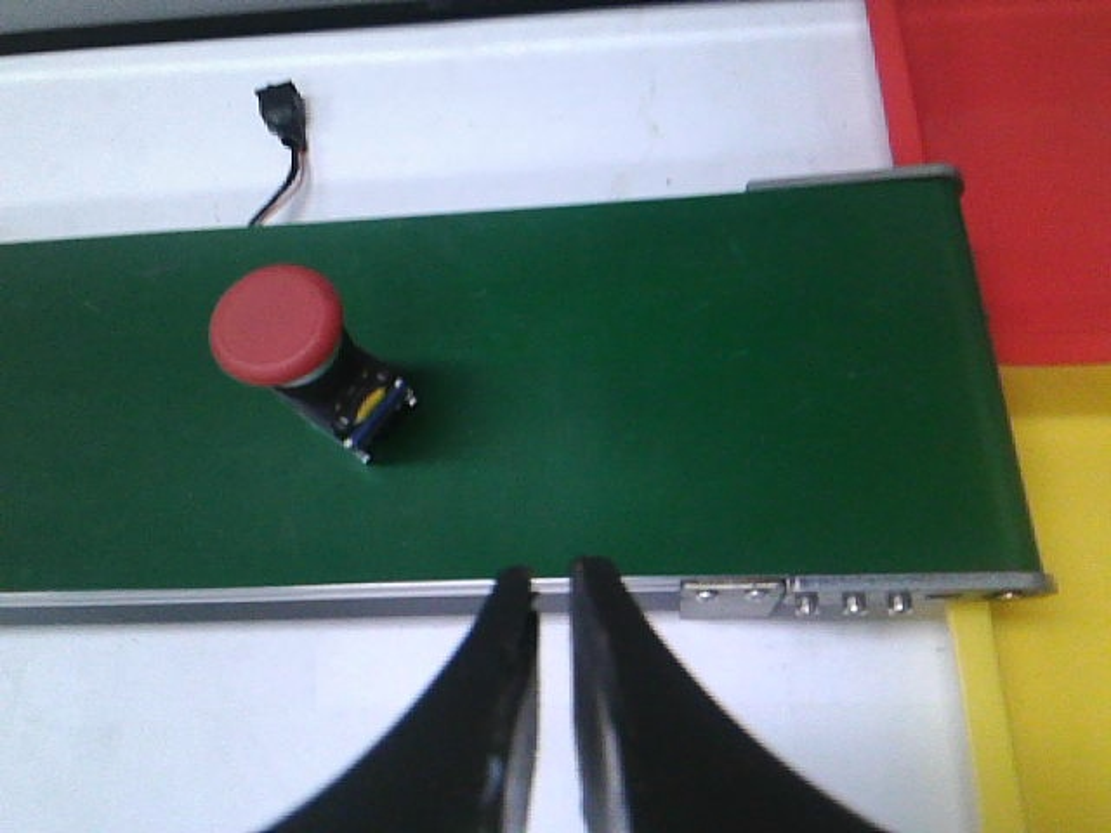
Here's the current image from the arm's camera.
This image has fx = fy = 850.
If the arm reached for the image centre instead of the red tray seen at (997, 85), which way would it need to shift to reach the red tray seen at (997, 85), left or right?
Right.

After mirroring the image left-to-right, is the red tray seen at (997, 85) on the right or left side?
Left.

